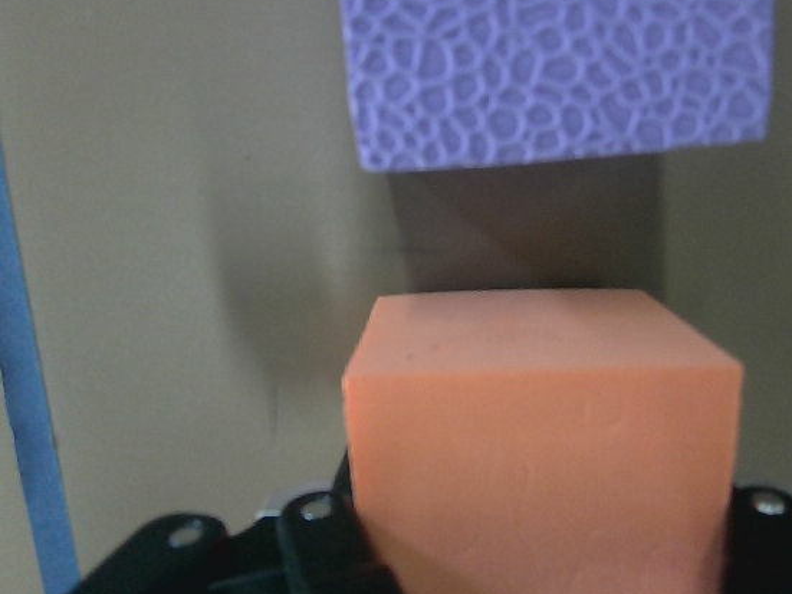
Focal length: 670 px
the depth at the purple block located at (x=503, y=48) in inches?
3.6
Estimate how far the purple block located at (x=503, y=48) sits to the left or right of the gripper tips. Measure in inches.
left 0.2
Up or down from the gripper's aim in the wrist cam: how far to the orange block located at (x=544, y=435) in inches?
up 0.9
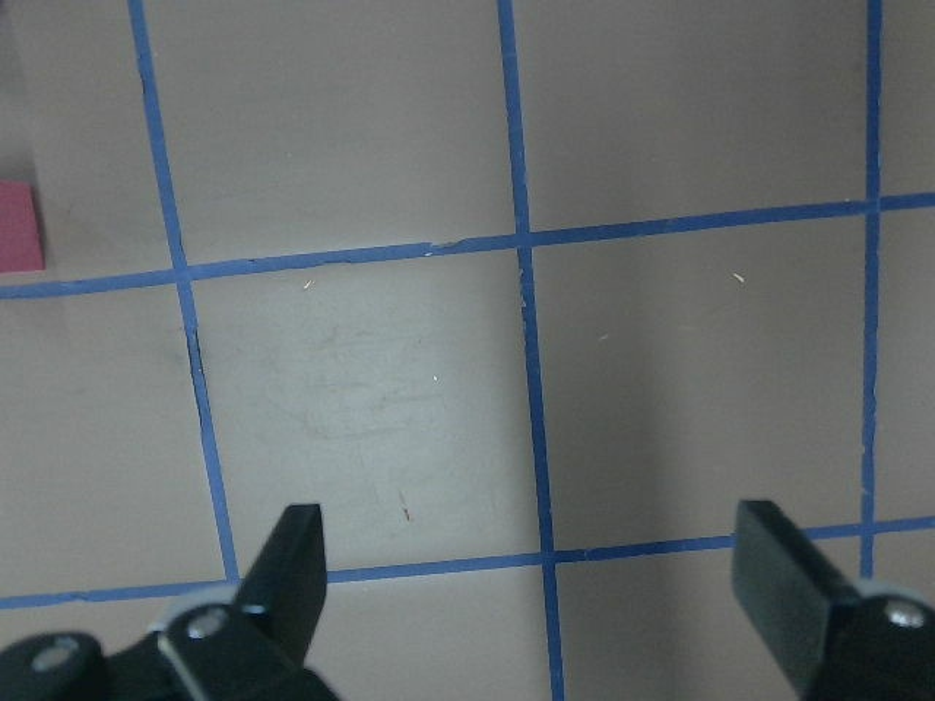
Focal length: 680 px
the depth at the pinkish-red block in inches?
18.0
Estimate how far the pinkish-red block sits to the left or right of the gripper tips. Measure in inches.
left 12.8
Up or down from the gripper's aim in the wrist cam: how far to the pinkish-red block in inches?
up 1.7
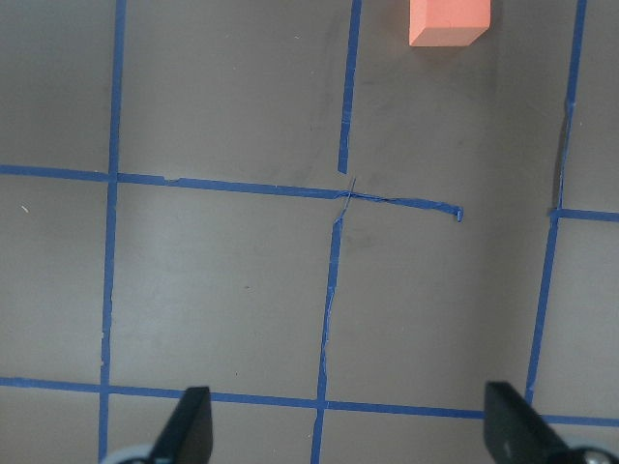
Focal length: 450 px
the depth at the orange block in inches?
16.2
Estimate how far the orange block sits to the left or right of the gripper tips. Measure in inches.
right 4.1
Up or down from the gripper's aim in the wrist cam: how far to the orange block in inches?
up 8.8
